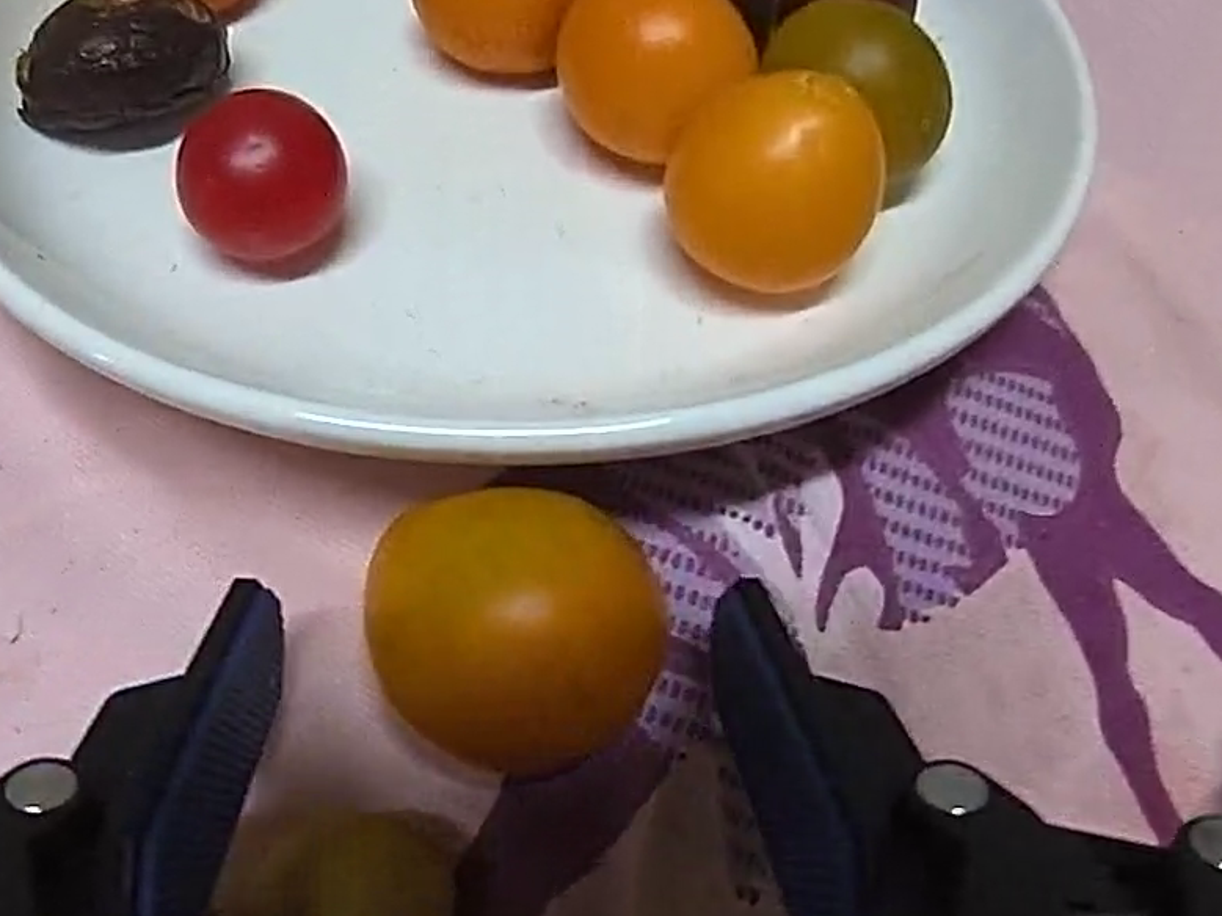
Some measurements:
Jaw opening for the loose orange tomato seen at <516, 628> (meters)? Around 0.038 m, I'd say.
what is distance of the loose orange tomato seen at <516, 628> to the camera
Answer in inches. The depth is 4.3 in.
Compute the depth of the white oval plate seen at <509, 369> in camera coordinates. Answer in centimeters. About 16.0 cm from the camera.
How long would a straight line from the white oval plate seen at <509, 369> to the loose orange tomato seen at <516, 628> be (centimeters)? Roughly 5.8 cm.
